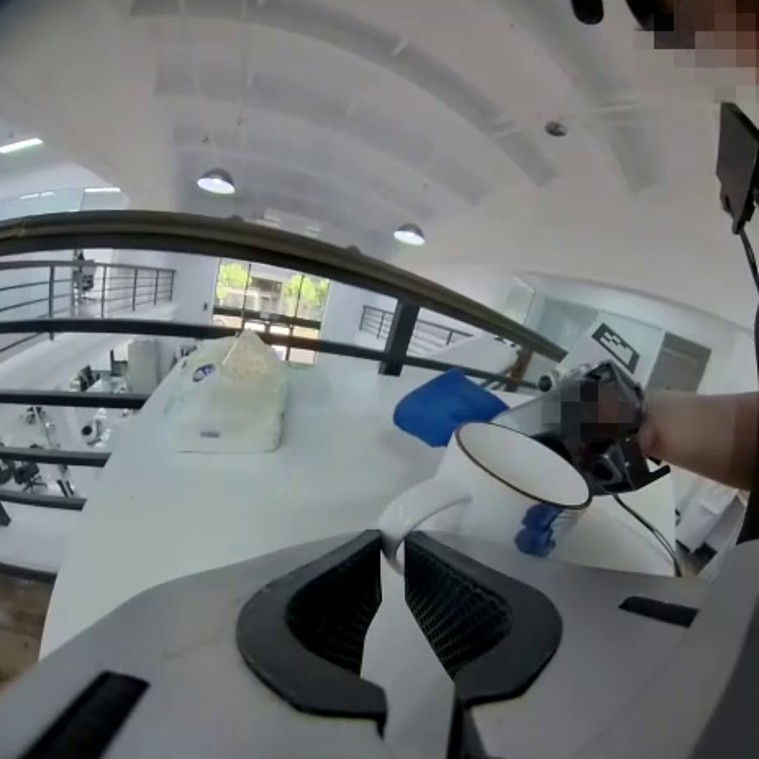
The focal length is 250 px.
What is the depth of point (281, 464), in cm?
20.4
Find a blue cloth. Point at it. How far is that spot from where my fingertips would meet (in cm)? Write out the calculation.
Where the fingertips would meet: at (407, 528), depth ≈ 11.0 cm
Blue cloth: at (445, 402), depth ≈ 20.1 cm
Ahead = object depth - fingertip depth = 20.1 - 11.0 = 9.1 cm
Right of the fingertips ≈ 3.7 cm
Down from the fingertips ≈ -6.3 cm
Total distance = sqrt(ahead^2 + right^2 + down^2) = sqrt(9.1^2 + 3.7^2 + (-6.3)^2) = 11.7 cm
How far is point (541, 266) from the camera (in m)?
2.999
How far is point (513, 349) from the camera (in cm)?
354.1
